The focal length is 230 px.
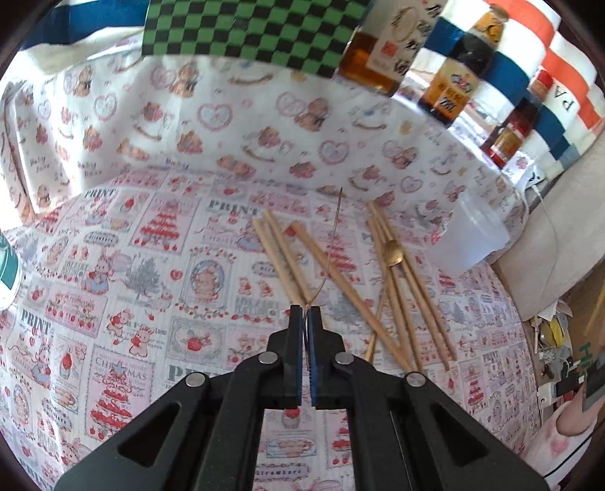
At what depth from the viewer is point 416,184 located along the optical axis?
292mm

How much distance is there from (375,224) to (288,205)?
0.115m

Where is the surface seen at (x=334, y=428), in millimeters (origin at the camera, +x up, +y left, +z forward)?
(-131, -25, 134)

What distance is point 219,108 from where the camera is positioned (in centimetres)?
18.3

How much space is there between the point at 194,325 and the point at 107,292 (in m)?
0.081

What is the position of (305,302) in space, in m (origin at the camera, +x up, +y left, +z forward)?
(-0.042, -0.004, 0.192)

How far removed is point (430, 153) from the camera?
247 mm

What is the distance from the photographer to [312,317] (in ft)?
0.357

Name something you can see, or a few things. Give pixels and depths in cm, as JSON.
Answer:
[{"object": "thin metal handle", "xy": [333, 246], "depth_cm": 24.5}, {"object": "gold spoon", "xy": [393, 253], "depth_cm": 24.5}, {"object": "worktop", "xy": [114, 264], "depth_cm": 15.0}, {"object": "plastic cup", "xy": [469, 242], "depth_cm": 23.8}]

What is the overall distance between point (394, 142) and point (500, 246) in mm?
192

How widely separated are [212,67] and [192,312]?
212 millimetres

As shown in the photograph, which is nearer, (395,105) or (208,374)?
(208,374)

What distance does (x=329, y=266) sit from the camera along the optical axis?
221 mm

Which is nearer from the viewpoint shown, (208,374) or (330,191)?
(208,374)

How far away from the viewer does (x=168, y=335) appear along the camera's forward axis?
0.455ft

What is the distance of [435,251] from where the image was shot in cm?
29.1

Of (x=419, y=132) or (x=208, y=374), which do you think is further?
(x=419, y=132)

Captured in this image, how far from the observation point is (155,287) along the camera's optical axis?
0.156m
